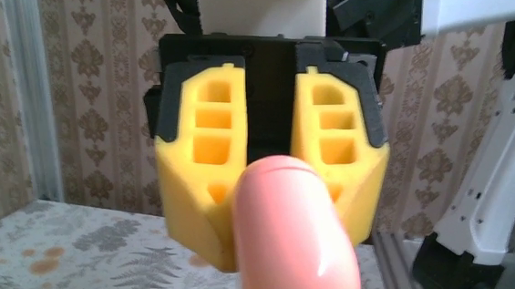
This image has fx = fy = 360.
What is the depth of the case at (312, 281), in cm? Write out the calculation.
True size: about 2.0 cm
Endpoints: (241, 287), (360, 277)
Size in pixels = sqrt((360 - 241)^2 + (287 - 277)^2) = 119 px
Depth = focal length * true size / size in pixels = 360 * 2.0 / 119 = 6.1 cm
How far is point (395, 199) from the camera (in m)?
0.724
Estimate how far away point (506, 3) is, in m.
0.266
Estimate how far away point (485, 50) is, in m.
0.605
